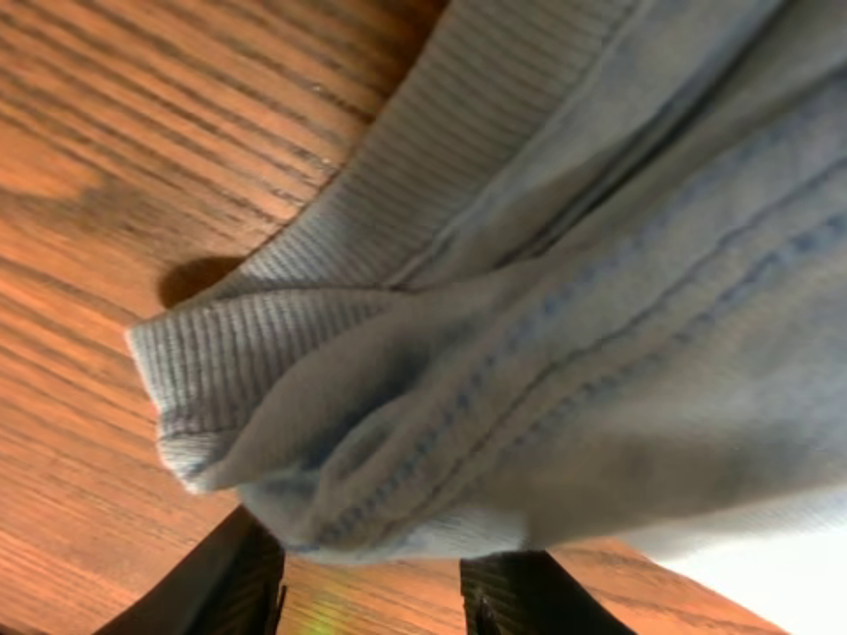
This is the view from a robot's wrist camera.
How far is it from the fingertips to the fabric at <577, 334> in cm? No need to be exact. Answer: 5
